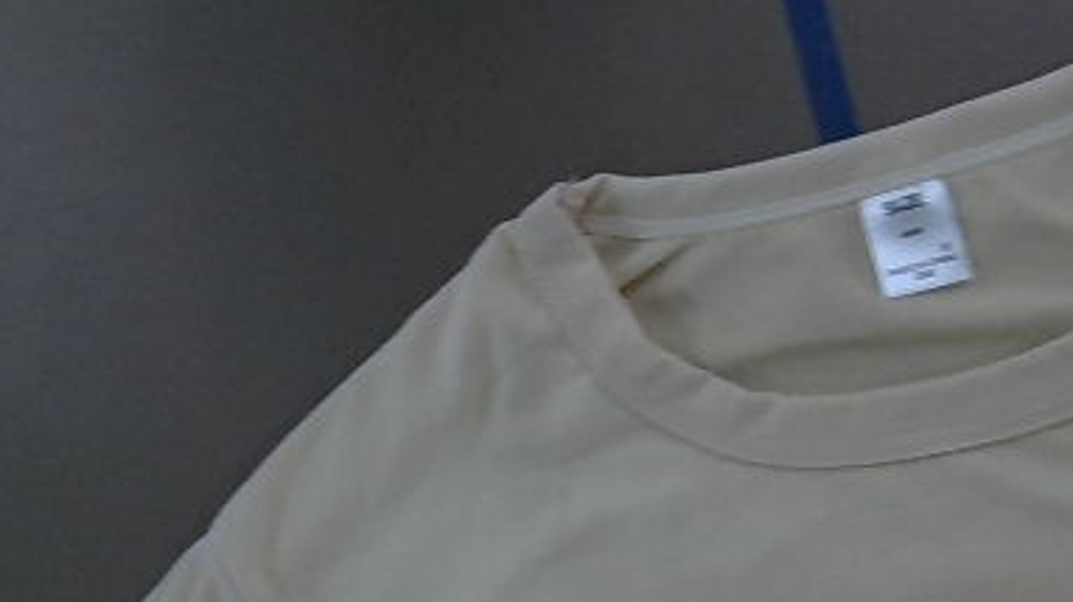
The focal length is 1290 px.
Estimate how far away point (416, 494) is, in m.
0.35
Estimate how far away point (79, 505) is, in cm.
38.4
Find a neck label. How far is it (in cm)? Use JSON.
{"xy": [914, 239], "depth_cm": 31.2}
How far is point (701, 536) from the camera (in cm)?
32.3
